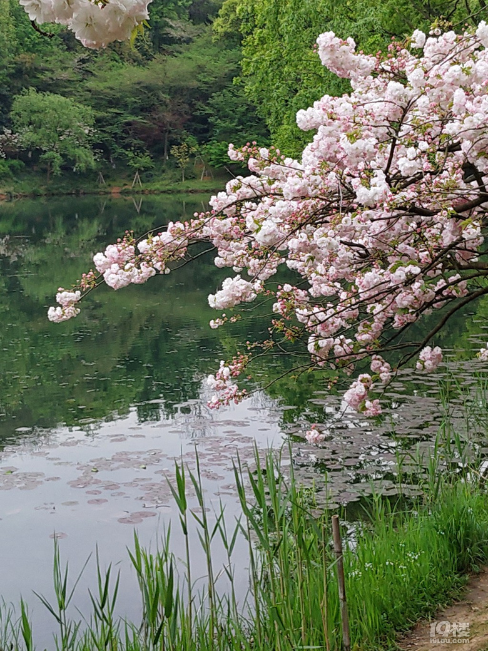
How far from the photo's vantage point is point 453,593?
3096 mm

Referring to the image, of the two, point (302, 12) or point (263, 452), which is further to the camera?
point (302, 12)

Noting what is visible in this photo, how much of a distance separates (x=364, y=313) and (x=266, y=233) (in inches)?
38.6

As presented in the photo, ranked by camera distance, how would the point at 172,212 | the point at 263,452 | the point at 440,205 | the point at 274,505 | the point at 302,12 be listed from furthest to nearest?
1. the point at 172,212
2. the point at 302,12
3. the point at 263,452
4. the point at 440,205
5. the point at 274,505

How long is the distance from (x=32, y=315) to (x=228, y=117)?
1183 inches

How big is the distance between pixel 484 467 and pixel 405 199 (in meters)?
1.98

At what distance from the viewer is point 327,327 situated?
14.5 feet

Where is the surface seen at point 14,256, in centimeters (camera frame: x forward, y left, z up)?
(1723, 472, 141)

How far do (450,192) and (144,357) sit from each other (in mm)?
6147

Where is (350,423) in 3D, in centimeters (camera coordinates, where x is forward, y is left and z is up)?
(607, -77, -71)

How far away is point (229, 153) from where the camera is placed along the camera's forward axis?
18.2 feet

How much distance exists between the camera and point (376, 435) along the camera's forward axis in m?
5.76

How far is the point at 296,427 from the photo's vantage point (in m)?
6.19

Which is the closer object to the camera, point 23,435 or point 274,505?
point 274,505

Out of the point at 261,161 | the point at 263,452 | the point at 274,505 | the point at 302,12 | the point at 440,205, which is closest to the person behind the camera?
the point at 274,505

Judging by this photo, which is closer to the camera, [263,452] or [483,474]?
[483,474]

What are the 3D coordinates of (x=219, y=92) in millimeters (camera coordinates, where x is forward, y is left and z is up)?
(39969, 1179, 11085)

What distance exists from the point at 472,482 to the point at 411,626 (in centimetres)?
129

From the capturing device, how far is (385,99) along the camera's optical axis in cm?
378

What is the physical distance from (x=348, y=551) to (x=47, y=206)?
29729mm

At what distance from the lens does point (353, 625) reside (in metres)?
2.85

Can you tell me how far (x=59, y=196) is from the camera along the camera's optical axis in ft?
121

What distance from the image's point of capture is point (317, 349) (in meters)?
4.36
